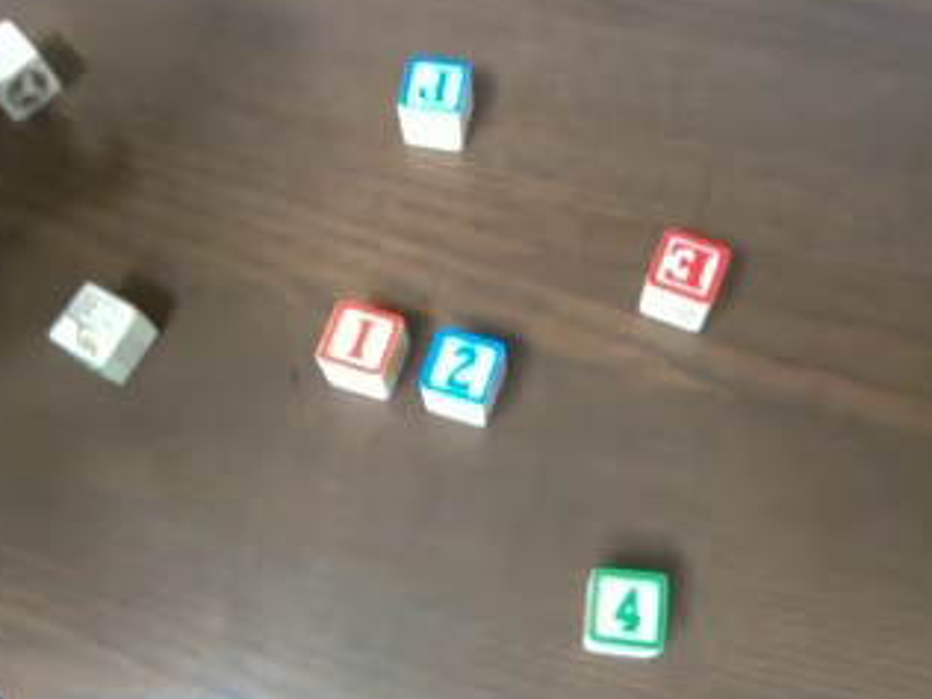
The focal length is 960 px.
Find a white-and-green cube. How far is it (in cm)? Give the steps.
Location: (629, 594)
Edges: (623, 656), (630, 571)
Size in the image = √((630 - 623)² + (656 - 571)²) = 85 px
Real size ≈ 3.3 cm
Depth = focal length × real size / size in the image = 960 × 3.3 / 85 = 37.3 cm
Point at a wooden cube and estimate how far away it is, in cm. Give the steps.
Location: (104, 331)
Edges: (68, 308), (139, 356)
Size in the image = √((139 - 68)² + (356 - 308)²) = 86 px
Real size ≈ 3.7 cm
Depth = focal length × real size / size in the image = 960 × 3.7 / 86 = 41.3 cm
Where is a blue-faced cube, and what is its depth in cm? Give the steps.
Location: (437, 78)
Edges: (436, 57), (436, 148)
Size in the image = 148 - 57 = 91 px
Real size ≈ 4.2 cm
Depth = focal length × real size / size in the image = 960 × 4.2 / 91 = 44.3 cm
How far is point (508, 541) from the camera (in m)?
0.41
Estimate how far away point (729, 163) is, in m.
0.47
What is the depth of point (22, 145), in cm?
49.3
